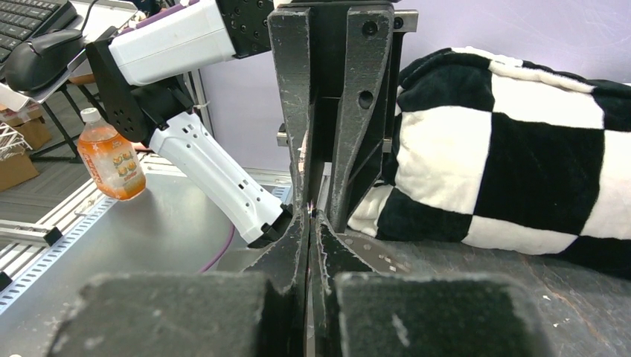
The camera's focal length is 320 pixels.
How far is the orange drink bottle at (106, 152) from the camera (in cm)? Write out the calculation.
Actual size: about 20.3 cm
Edges: (83, 110), (132, 198)
Apparent size = sqrt((132 - 83)^2 + (198 - 110)^2) = 101 px
Distance from the camera = focal length * actual size / apparent size = 320 * 20.3 / 101 = 64.3 cm
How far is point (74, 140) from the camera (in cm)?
238.3
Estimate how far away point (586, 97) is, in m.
0.458
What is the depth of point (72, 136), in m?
2.422
